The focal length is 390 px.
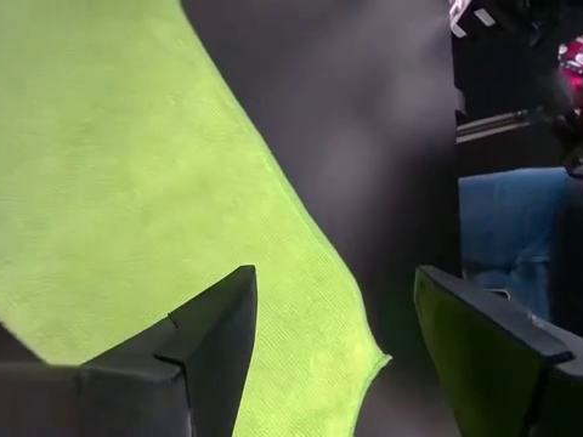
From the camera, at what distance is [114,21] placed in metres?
0.183

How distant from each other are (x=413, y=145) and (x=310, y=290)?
177 millimetres

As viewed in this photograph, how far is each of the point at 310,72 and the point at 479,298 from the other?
0.721 ft

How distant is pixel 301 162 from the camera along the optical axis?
25.5 centimetres

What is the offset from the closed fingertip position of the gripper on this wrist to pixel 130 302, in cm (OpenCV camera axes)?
(-8.5, 1.8, 6.9)

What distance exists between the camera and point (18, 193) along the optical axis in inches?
6.05

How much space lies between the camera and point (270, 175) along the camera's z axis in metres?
0.237

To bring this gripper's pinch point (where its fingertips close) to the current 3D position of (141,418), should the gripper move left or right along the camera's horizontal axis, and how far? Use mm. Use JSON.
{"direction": "left", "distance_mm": 30}

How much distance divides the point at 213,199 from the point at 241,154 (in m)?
0.032

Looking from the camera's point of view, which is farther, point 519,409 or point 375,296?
point 375,296

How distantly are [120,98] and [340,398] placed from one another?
0.223 m

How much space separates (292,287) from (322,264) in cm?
3.0

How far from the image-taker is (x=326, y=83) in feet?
0.908

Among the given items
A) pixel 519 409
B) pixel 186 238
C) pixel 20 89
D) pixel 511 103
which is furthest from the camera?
pixel 511 103

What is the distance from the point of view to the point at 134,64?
18.7 centimetres

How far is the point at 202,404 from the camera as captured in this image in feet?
0.212

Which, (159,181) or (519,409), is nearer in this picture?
(519,409)

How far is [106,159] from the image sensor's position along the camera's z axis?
176mm

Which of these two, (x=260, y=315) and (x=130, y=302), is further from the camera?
(x=260, y=315)

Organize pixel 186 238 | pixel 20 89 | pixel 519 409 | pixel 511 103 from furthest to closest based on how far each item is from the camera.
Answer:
pixel 511 103 → pixel 186 238 → pixel 20 89 → pixel 519 409

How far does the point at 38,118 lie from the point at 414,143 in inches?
11.28

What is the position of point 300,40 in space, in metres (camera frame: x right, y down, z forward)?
(0.006, -0.119, 0.263)

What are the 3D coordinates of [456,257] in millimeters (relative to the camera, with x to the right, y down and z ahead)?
(164, 39, 387)

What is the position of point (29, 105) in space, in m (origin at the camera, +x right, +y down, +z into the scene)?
(-0.104, -0.045, 0.158)

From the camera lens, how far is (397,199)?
0.324 metres

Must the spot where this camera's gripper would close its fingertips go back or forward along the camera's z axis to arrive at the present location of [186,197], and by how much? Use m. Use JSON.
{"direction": "forward", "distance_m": 0.091}

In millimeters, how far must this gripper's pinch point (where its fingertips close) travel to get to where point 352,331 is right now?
179
